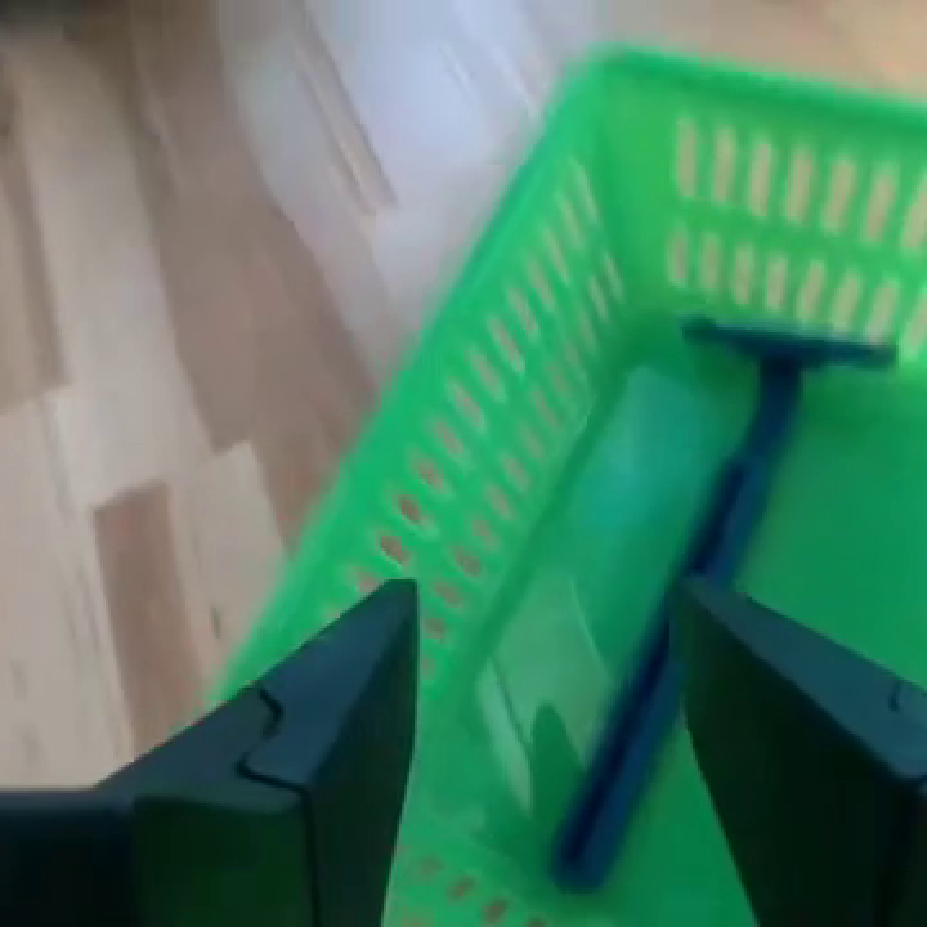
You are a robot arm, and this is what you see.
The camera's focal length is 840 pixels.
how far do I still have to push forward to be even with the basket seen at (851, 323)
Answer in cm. I'd say 6.6 cm.
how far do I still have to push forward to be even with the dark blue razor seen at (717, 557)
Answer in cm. I'd say 4.4 cm.
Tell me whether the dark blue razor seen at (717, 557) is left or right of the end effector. Right for the dark blue razor seen at (717, 557).
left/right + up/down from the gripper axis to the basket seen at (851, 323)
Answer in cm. It's 6.2 cm to the right and 2.5 cm up in the gripper's frame.
